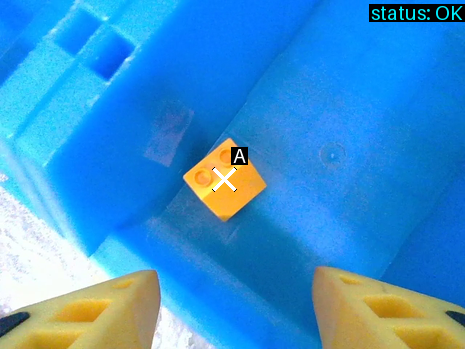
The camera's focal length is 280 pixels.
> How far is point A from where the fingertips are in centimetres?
About 5.7 cm.
